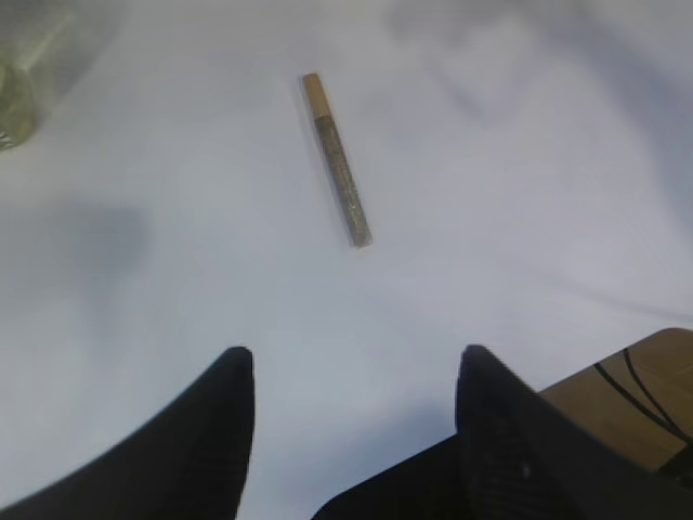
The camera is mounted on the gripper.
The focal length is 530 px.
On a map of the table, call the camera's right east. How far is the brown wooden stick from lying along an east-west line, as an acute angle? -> 71 deg
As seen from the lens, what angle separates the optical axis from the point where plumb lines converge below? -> 15 deg
